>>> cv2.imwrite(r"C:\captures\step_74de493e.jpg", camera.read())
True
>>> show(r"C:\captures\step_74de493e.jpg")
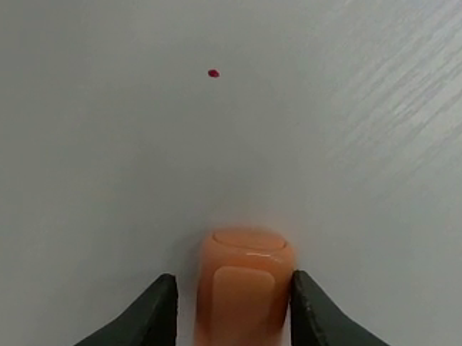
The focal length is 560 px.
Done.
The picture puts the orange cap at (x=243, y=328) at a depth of 5.3 inches.
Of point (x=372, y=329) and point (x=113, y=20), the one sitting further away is point (x=372, y=329).
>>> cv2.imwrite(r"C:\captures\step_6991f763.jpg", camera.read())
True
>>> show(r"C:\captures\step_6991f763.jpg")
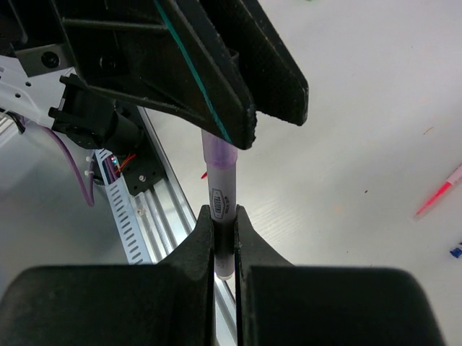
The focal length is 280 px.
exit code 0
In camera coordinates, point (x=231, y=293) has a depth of 14.0 inches.
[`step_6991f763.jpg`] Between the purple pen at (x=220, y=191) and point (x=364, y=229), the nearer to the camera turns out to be the purple pen at (x=220, y=191).
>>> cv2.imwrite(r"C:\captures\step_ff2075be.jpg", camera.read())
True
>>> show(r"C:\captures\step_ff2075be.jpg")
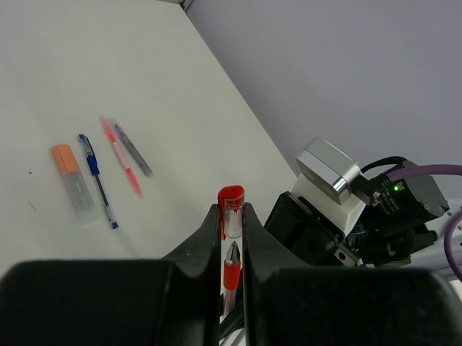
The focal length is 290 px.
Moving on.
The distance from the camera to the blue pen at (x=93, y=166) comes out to 16.5 inches.
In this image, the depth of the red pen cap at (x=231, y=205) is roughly 5.3 inches.
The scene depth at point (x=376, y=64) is 26.0 inches.
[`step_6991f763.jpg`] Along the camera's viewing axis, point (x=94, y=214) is 19.5 inches out.
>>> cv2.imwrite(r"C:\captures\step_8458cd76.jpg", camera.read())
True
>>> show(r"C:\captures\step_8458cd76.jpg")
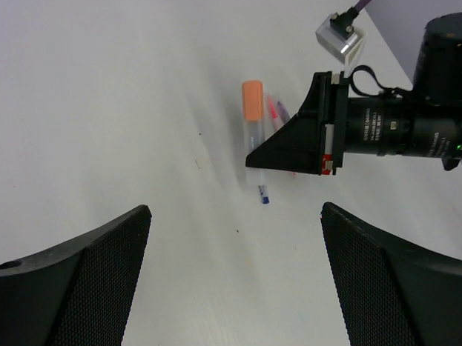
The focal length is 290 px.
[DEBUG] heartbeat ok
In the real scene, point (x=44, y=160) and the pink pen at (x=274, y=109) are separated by 12.5 inches, point to point.
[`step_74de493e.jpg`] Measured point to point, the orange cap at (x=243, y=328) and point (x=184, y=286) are 0.9 inches apart.
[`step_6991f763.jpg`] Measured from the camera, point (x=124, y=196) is 18.6 inches away.
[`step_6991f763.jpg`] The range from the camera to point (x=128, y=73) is 4.2 inches.
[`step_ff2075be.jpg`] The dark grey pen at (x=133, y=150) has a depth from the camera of 18.8 inches.
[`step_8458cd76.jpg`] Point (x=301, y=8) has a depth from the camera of 24.3 inches.
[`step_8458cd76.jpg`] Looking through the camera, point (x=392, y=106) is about 10.4 inches away.
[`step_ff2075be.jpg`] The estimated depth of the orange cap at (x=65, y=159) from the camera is 15.3 inches.
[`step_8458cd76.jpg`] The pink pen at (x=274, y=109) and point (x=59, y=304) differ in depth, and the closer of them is point (x=59, y=304).
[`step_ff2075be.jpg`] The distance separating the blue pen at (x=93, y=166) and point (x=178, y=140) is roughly 7.2 inches.
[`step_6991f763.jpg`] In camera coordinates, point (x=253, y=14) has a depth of 2.8 inches.
